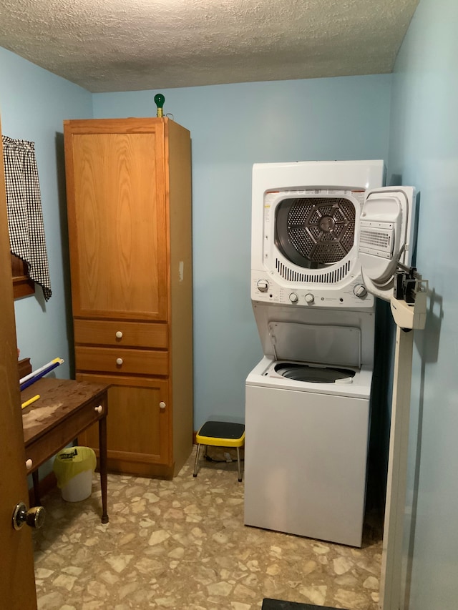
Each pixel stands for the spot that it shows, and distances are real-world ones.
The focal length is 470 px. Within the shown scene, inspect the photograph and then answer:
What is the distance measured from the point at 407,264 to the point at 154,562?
1.71 meters

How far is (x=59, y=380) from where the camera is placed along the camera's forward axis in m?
2.43

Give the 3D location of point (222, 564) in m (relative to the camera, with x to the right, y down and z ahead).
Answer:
(-0.03, 1.18, 2.15)

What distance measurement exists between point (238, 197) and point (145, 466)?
175cm

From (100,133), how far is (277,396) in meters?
1.68

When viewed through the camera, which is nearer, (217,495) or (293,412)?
(293,412)

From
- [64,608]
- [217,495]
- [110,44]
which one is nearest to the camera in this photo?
[64,608]

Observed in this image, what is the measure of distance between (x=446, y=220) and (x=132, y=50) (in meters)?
1.81

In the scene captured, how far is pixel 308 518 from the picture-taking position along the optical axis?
2299mm

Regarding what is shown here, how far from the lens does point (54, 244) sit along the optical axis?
279cm

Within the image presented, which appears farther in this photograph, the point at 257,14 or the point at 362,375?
the point at 362,375

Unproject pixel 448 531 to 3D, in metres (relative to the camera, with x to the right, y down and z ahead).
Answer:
(0.52, 0.54, 1.12)

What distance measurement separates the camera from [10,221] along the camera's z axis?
92.3 inches

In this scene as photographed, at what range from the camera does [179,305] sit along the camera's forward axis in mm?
2852

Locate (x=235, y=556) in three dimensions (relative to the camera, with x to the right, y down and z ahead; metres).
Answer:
(0.03, 1.17, 2.20)

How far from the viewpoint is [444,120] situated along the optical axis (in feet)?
4.39

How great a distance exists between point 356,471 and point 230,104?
2212mm

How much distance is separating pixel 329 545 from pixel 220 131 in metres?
2.40

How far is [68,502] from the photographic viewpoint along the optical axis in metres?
2.61

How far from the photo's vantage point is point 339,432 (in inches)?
86.2

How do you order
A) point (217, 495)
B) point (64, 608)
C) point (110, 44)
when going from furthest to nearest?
point (217, 495), point (110, 44), point (64, 608)

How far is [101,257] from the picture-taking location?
268cm

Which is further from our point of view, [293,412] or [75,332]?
[75,332]
